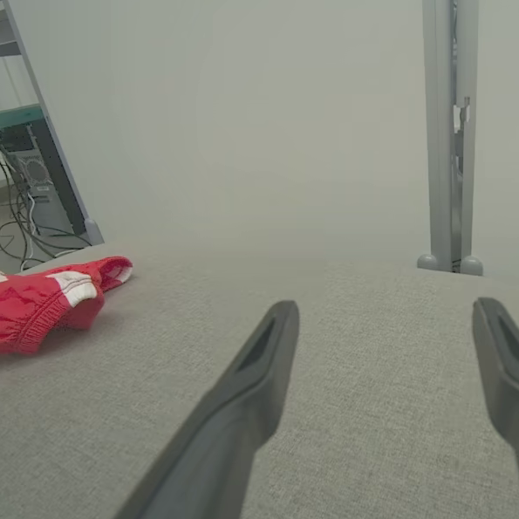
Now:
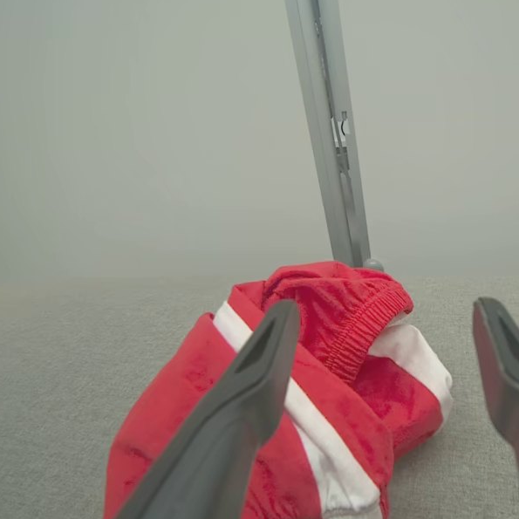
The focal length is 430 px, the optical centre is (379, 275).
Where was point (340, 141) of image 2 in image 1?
[458, 127]
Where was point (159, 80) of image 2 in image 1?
[279, 53]
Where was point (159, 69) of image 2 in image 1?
[280, 41]
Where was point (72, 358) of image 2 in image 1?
[186, 330]
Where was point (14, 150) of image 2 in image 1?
[136, 112]
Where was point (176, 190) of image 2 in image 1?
[282, 165]
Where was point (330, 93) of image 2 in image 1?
[453, 76]
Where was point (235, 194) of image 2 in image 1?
[339, 174]
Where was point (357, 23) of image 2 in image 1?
[495, 1]
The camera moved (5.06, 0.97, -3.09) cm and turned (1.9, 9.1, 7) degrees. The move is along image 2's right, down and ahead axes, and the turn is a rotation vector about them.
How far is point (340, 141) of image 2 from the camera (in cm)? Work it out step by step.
In image 1: (458, 127)
Lens distortion: small
With the camera's turn undone = (458, 127) rotated by (-1.9, -9.1, -7) degrees = (371, 140)
Disparity in x = 371 - 340 = 31 px
Pixels from centre = 371 - 379 = -8 px
Depth = (focal length · move right - pixels from centre · move ahead) / disparity = (430 · 5.06 - (-8) · (-3.09)) / 31 = (2175.8 - 24.72) / 31 = 2151.08 / 31 = 69.4 cm
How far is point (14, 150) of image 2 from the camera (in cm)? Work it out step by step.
In image 1: (136, 112)
Lens distortion: too large to triangulate
Estimated depth ≈ 85.2 cm
